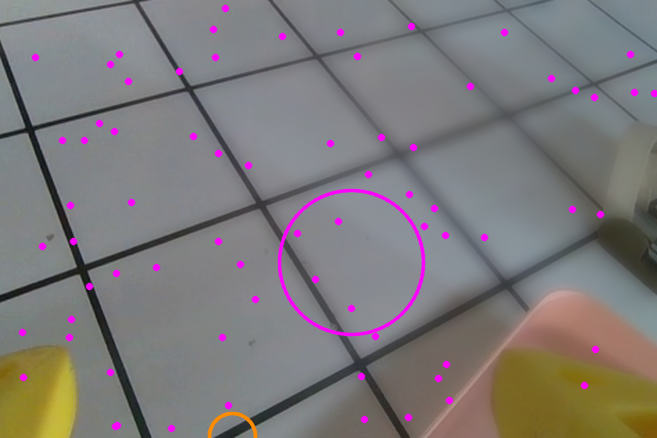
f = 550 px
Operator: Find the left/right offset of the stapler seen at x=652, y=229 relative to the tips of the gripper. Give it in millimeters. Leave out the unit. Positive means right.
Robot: 209
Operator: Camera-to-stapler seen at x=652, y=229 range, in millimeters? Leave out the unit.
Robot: 305
